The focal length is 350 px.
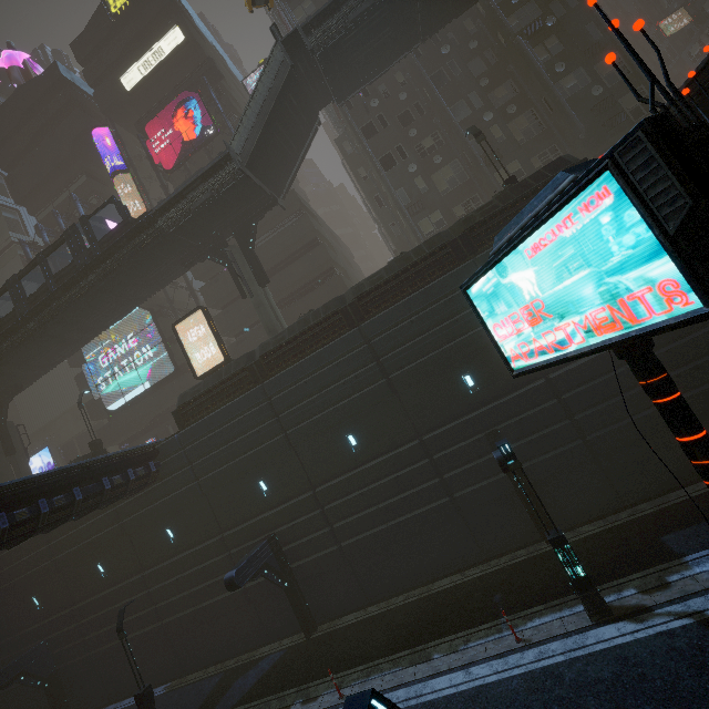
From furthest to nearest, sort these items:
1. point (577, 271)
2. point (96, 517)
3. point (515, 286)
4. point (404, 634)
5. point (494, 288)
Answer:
point (96, 517)
point (404, 634)
point (494, 288)
point (515, 286)
point (577, 271)

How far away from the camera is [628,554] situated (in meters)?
11.9

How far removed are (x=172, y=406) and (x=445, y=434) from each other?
28.6 meters

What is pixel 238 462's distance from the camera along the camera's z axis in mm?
18672

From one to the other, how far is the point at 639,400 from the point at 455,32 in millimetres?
29585

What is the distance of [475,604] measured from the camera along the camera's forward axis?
43.7 feet

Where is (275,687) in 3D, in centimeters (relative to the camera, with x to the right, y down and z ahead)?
(-327, 1374, 1463)

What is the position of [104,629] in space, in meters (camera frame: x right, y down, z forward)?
(-14.79, 16.30, 20.98)

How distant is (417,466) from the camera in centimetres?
1622

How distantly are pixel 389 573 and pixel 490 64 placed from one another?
3429cm

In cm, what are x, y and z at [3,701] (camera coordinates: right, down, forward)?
(-2283, 2261, 2308)

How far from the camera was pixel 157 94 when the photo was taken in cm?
3478

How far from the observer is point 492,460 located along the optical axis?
15.4 m

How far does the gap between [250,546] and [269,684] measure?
18.1 feet

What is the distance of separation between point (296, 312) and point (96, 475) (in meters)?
17.4

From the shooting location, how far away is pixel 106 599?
20906 mm

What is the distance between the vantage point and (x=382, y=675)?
12.3 meters

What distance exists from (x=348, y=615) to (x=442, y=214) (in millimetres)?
25160

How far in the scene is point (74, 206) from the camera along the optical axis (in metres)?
37.6

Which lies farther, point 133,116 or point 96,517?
point 133,116

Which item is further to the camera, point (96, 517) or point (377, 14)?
point (96, 517)

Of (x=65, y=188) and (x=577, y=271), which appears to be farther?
(x=65, y=188)

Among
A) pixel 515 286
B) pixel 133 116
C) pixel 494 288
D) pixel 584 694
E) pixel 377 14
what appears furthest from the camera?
pixel 133 116
